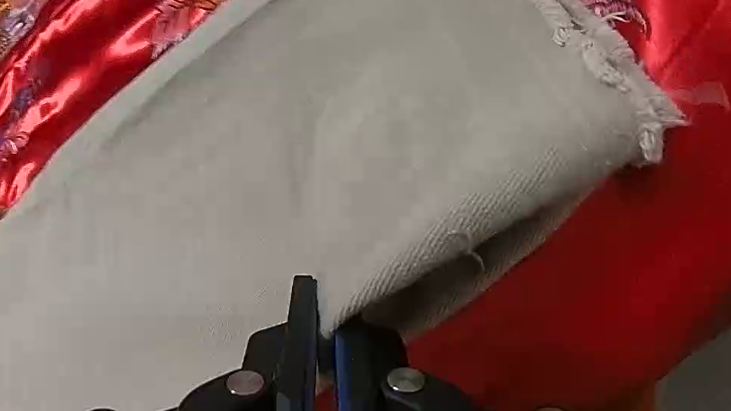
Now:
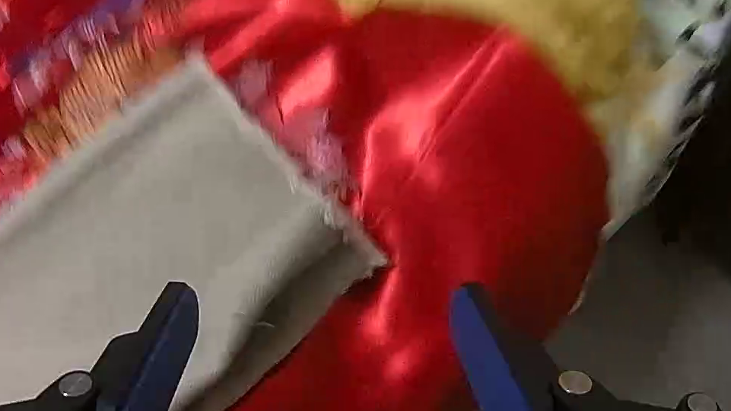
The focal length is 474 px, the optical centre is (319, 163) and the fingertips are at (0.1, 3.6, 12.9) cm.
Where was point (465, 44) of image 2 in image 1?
out of view
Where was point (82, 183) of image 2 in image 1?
[262, 19]
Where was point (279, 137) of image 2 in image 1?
out of view
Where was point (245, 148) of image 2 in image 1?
out of view
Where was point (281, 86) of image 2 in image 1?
out of view
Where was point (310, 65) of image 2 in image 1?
out of view
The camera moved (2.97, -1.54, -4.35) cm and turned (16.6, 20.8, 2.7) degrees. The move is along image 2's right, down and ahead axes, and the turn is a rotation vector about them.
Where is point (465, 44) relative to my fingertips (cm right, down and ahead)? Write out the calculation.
Same point in image 1: out of view, so can't triangulate
Estimated depth ≈ 18.0 cm
Right of the camera ≈ 5.9 cm
Down from the camera ≈ -4.8 cm
Offset = (right, down, depth) - fingertips = (5.9, -4.8, 18.0) - (0.1, 3.6, 12.9) = (5.8, -8.4, 5.1) cm
Would the fingertips close on that exact spot? no
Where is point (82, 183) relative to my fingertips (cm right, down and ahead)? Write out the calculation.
Same point in image 1: (262, 19)
Lens distortion: too large to triangulate
Estimated depth ≈ 19.4 cm
Right of the camera ≈ -10.7 cm
Down from the camera ≈ 0.9 cm
Offset = (right, down, depth) - fingertips = (-10.7, 0.9, 19.4) - (0.1, 3.6, 12.9) = (-10.8, -2.7, 6.5) cm
Would the fingertips close on that exact spot? no
